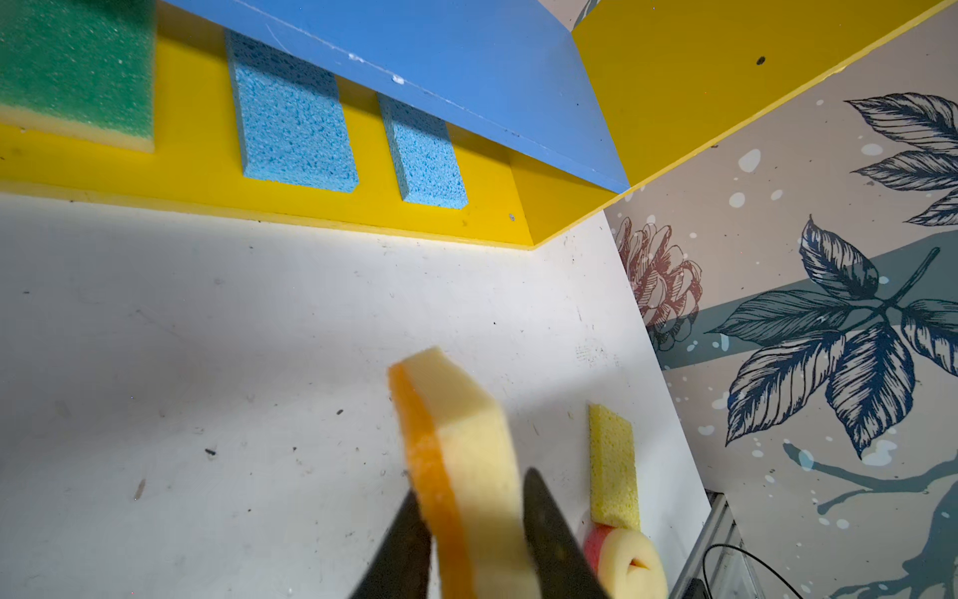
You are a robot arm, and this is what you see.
Question: Suppose a haze effect is added that grows stronger toward the top of the picture; which of the green sponge @ (78,48) or the yellow sponge @ (610,429) looks hazier?
Answer: the green sponge

Question: Starting above the yellow sponge @ (610,429), does the gripper need to move left in the image to reach the green sponge @ (78,48)?
Answer: yes

Question: Of the two ends of the x-interval covering the yellow sponge @ (610,429) and the green sponge @ (78,48), which, left or right, is set by the green sponge @ (78,48)?
Answer: left

